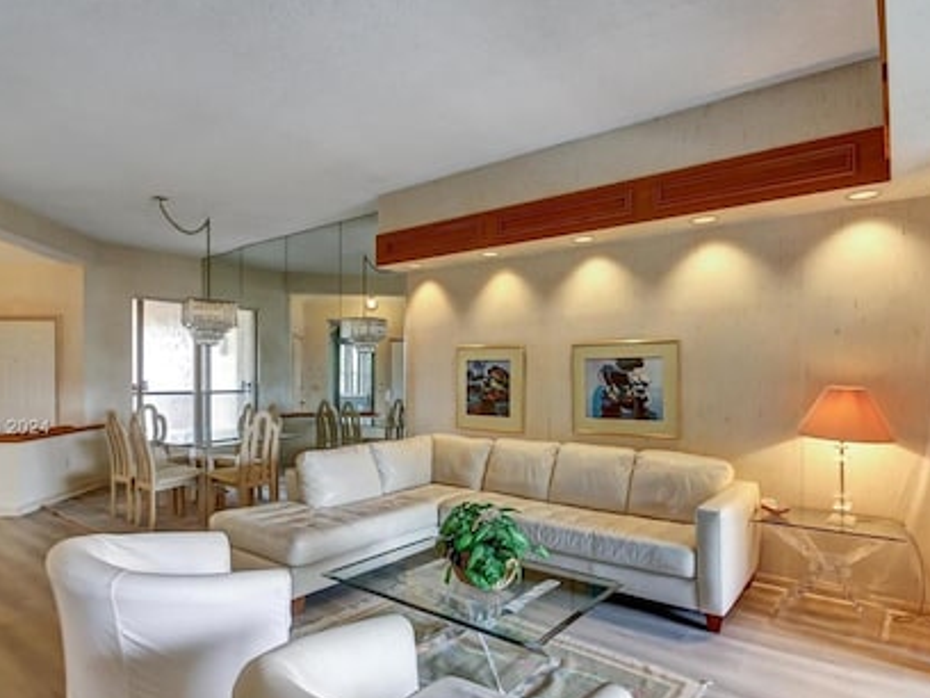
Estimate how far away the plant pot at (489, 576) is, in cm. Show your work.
Edges: (447, 578), (520, 575)
Physical span: about 31.5 cm
Apparent span = sqrt((520 - 447)^2 + (578 - 575)^2) = 73 px
Focal length: about 590 px
Distance from the camera = focal length * physical span / apparent span = 590 * 31.5 / 73 = 254.6 cm
